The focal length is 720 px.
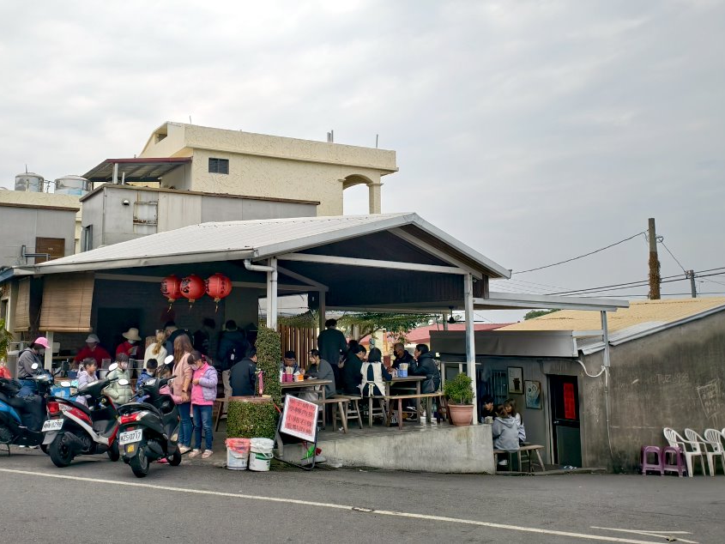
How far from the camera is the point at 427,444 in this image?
1158 centimetres

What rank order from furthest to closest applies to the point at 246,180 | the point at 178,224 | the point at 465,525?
1. the point at 246,180
2. the point at 178,224
3. the point at 465,525

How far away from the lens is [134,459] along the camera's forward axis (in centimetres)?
813

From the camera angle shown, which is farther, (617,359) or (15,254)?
(15,254)

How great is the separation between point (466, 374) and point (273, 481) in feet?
17.7

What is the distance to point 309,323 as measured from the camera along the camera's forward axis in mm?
22066

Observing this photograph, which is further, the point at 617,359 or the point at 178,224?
the point at 178,224

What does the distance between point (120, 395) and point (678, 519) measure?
706 centimetres

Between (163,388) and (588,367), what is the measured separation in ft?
30.3

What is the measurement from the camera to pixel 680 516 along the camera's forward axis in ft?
26.9

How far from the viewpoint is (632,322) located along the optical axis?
16.8 meters

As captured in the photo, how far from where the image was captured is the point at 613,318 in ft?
59.1

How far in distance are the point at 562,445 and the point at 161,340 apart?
8.84 m

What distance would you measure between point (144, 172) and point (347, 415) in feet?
54.9

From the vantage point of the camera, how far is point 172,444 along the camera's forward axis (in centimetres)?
892

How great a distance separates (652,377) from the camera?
15.6 metres

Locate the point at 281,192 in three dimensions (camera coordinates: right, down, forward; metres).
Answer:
(-3.37, -3.32, 29.94)

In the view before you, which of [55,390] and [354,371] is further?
[354,371]

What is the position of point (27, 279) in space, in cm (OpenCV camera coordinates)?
(-619, 13, 1312)

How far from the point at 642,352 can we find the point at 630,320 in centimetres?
167

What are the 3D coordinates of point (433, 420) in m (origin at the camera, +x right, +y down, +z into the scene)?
(1.34, 2.80, 13.58)

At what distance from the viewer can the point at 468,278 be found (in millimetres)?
12743

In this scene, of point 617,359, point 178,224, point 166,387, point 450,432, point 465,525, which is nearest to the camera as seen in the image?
point 465,525
